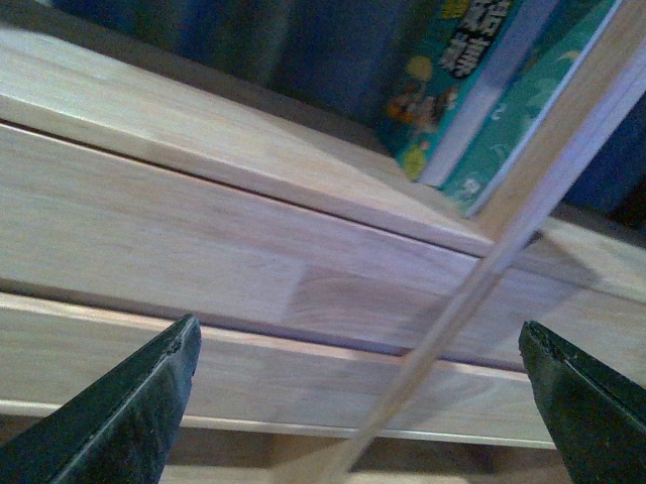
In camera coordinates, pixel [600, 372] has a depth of 8 centimetres.
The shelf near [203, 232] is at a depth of 32 centimetres.
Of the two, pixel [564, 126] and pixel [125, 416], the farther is pixel [564, 126].
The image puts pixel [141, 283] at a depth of 34 centimetres.
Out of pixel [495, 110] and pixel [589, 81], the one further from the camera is pixel [495, 110].
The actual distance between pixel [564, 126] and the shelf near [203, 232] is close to 31 centimetres.
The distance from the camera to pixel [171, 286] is 35 centimetres.
